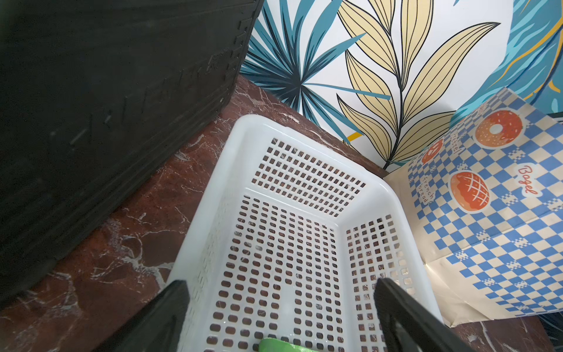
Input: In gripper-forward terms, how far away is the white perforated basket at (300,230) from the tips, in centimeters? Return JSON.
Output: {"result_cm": 17.7}
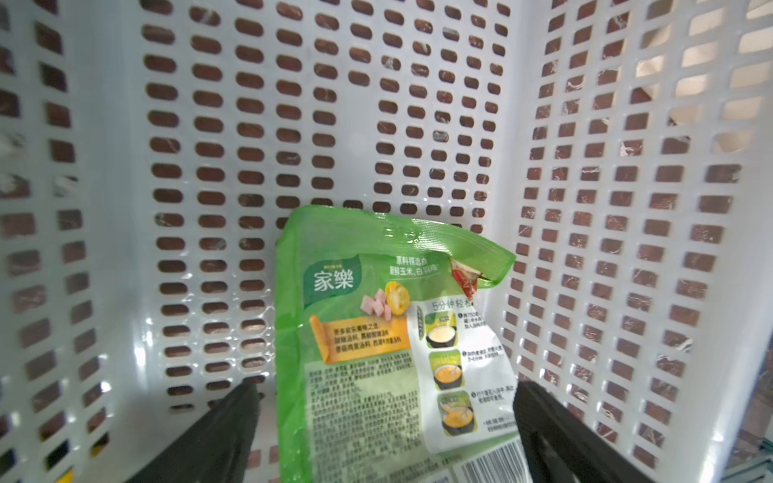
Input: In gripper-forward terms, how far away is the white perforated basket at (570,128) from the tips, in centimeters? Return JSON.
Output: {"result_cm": 8.6}
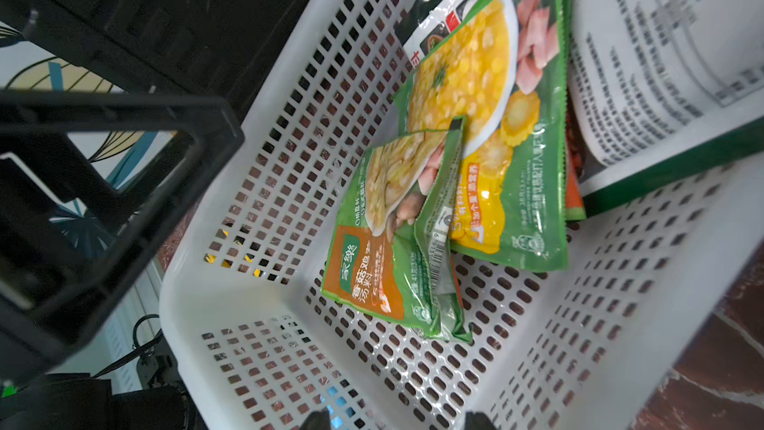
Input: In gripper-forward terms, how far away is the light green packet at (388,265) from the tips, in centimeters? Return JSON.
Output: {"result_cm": 10.1}
